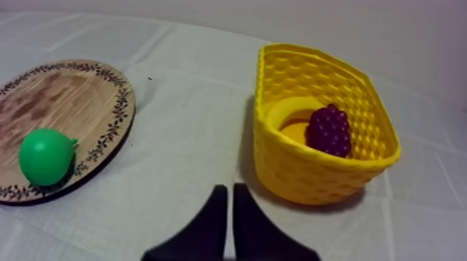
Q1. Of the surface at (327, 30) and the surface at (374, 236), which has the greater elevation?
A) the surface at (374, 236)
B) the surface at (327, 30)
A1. B) the surface at (327, 30)

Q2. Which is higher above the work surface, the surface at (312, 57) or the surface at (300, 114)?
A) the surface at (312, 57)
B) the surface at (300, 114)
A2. A) the surface at (312, 57)

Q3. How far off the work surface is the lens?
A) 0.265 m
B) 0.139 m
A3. A) 0.265 m

